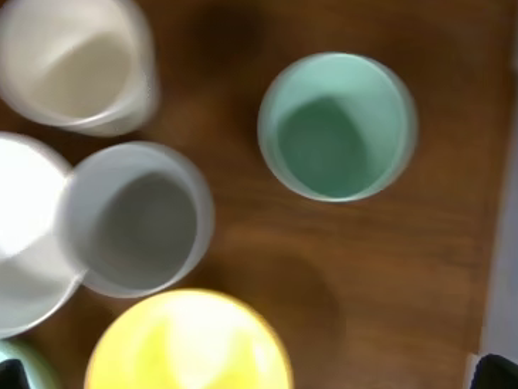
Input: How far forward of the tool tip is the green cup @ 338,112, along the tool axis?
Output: 23.6 cm
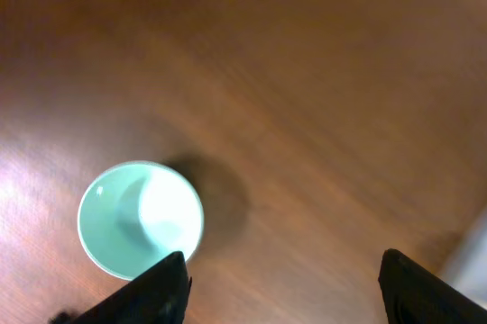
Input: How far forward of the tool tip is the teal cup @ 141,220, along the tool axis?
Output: 20.2 cm
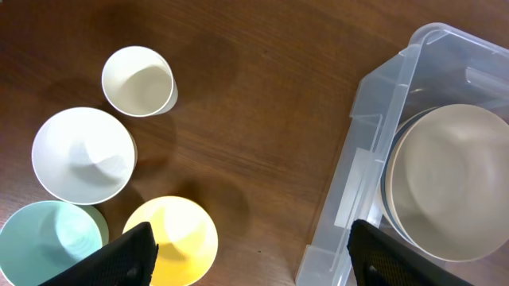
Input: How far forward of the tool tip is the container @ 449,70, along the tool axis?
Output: 25.3 cm
